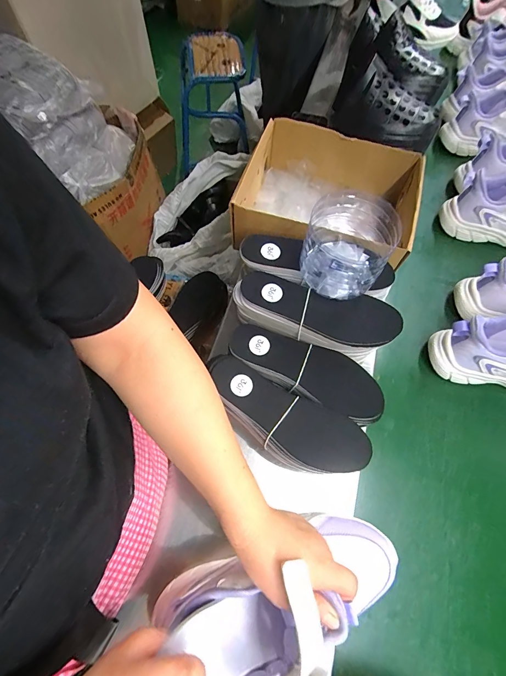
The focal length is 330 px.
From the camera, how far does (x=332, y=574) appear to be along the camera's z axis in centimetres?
27.3

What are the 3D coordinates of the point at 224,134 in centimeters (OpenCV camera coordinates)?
(-14.2, -102.1, 165.6)

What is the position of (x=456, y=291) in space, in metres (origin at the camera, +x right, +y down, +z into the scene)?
(0.346, -0.079, 0.561)

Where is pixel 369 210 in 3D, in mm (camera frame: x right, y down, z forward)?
(210, -230, 597)

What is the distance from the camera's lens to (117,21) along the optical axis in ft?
4.27

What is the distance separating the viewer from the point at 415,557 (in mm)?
423

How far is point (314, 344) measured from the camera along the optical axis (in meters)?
0.45

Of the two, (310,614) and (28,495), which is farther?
(310,614)

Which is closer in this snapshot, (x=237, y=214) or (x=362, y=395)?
(x=362, y=395)

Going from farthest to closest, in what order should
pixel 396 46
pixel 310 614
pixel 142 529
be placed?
pixel 396 46 → pixel 142 529 → pixel 310 614

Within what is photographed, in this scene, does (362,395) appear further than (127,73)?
No

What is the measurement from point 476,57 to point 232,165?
0.77 metres

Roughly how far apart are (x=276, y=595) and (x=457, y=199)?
67.6 cm

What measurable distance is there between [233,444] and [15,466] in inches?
6.28

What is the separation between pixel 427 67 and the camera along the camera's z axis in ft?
1.83

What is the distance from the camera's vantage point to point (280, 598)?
25.9 cm

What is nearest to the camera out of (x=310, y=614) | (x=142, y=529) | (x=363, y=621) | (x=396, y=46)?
(x=310, y=614)

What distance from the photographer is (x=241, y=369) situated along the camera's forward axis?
423mm

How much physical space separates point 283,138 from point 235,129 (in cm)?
118.1

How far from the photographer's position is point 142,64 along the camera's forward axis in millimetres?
1446

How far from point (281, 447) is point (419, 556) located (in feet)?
0.78

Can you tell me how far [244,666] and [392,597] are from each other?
226mm

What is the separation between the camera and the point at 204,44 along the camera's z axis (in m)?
1.23
